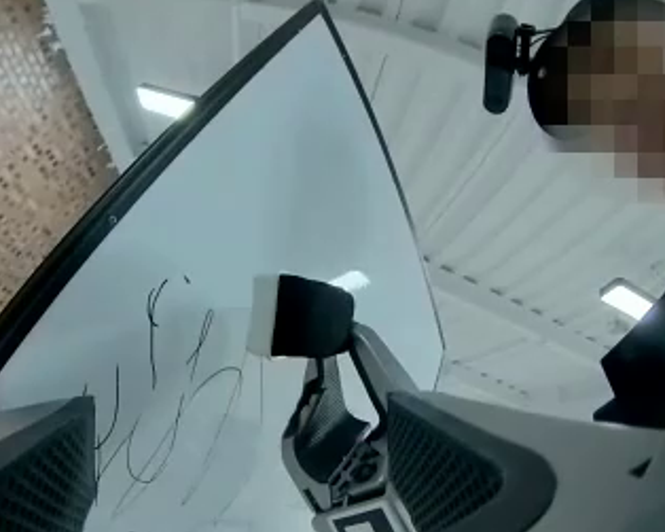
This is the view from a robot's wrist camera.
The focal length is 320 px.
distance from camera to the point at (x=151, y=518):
0.2 metres
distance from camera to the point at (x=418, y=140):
1.9 metres
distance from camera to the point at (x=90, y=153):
2.1 metres
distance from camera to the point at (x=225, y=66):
1.8 metres
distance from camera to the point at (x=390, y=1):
1.3 metres
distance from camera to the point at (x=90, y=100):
1.9 metres
